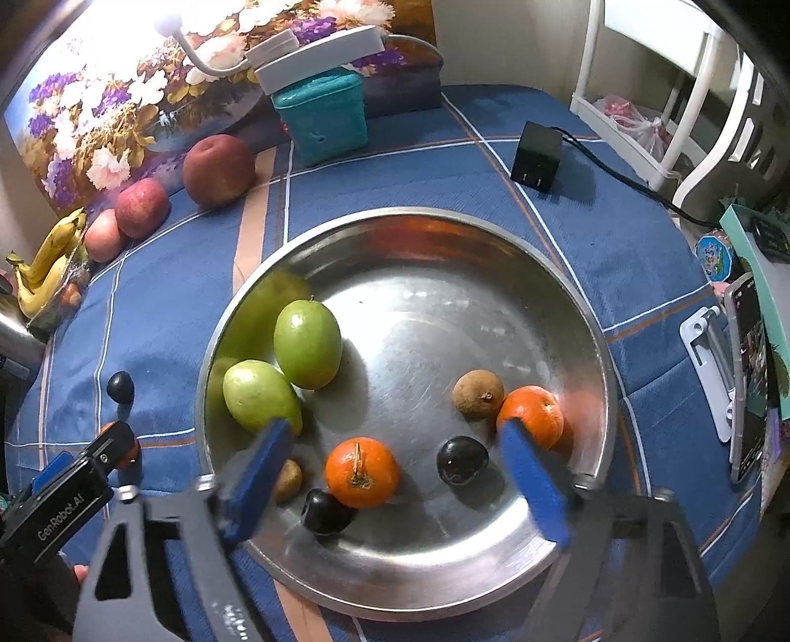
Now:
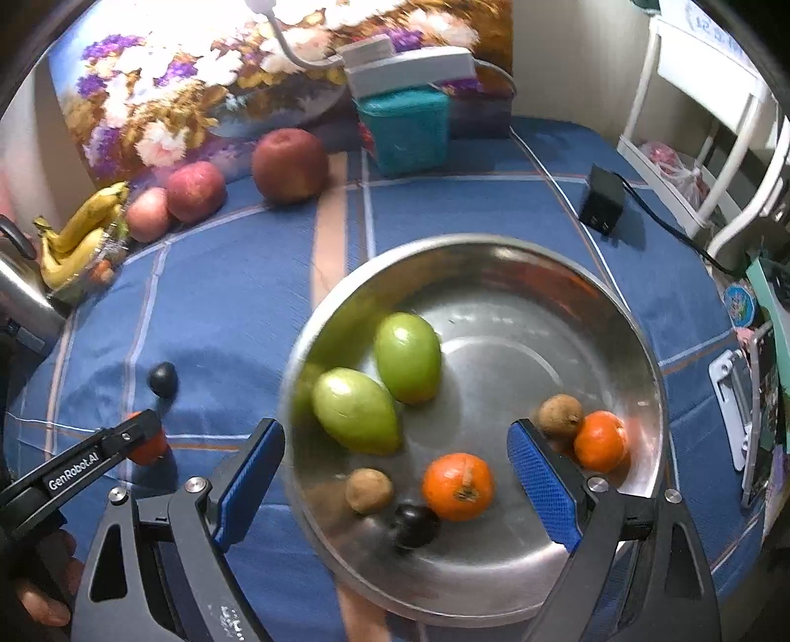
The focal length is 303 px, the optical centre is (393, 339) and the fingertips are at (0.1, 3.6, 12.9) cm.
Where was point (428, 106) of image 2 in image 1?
[338, 89]
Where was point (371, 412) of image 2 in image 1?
[267, 399]
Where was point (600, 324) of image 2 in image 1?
[528, 288]
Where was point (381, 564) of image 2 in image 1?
[300, 553]
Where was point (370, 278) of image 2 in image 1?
[270, 269]
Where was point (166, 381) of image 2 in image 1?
[122, 388]
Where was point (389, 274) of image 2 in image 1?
[292, 262]
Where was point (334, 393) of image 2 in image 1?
[234, 384]
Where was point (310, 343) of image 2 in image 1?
[219, 339]
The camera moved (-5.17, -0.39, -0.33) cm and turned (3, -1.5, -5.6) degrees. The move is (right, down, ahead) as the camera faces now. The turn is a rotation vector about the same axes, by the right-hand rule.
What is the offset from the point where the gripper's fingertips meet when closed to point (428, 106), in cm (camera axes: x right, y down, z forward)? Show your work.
Match in image 1: (338, 89)
Lens distortion: too large to triangulate
Depth by eye ≈ 20.1 cm
Right of the camera ≈ 3.0 cm
Down from the camera ≈ -19.9 cm
From the fingertips = (right, down, depth) − fingertips = (3.0, -19.9, 20.1) − (0.1, 3.6, 12.9) = (2.9, -23.5, 7.2) cm
Between the fingers? no
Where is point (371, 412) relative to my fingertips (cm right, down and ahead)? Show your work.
Match in image 1: (267, 399)
Lens distortion: too large to triangulate
Depth by eye ≈ 14.4 cm
Right of the camera = (x − centre x) × depth ÷ focal length = (371 − 393) × 14.4 ÷ 303 = -1.0 cm
Down from the camera = (y − centre y) × depth ÷ focal length = (412 − 339) × 14.4 ÷ 303 = 3.5 cm
From the fingertips = (right, down, depth) − fingertips = (-1.0, 3.5, 14.4) − (0.1, 3.6, 12.9) = (-1.1, -0.1, 1.5) cm
Between the fingers? maybe
